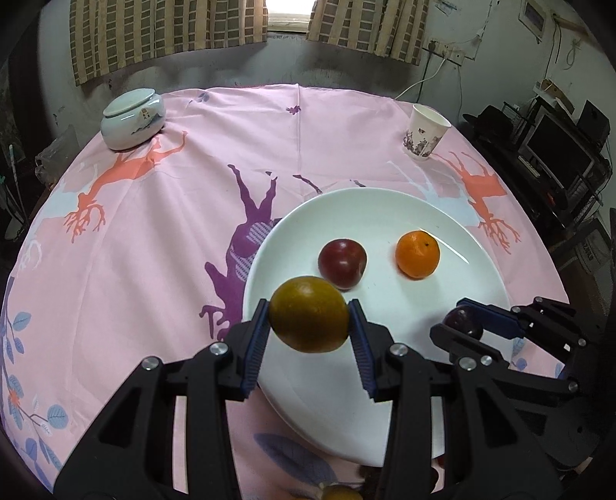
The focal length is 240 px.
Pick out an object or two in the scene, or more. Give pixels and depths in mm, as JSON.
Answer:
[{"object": "orange tangerine", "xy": [417, 254], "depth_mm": 195}, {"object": "red plum", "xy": [342, 262], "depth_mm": 177}, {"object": "paper cup", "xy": [426, 133], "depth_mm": 314}, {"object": "yellow-green fruit", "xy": [308, 314], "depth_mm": 102}, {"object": "dark purple plum", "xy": [464, 321], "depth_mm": 126}, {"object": "white lidded ceramic jar", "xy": [133, 117], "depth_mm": 271}]

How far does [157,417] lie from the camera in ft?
0.149

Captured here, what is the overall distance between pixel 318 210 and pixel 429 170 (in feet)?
0.790

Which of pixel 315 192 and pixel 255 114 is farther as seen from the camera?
pixel 255 114

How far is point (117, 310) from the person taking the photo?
16.0 cm

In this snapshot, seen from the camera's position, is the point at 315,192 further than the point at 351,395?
Yes

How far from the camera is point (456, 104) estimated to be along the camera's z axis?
0.907 metres

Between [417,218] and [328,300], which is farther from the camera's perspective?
[417,218]

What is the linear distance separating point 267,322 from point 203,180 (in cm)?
22.8

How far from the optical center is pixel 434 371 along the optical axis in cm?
6.8

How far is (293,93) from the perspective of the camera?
0.440 meters

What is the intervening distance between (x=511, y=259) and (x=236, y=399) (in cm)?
36.8

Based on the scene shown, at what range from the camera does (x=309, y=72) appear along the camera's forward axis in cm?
81.4

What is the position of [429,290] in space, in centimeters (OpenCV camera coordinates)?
(11.9, 4.6, 20.8)

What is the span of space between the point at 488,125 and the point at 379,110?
846 mm

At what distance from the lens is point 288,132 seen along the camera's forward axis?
354 mm

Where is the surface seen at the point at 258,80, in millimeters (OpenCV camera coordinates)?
(-211, -695, 816)

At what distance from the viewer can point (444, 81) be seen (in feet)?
2.674
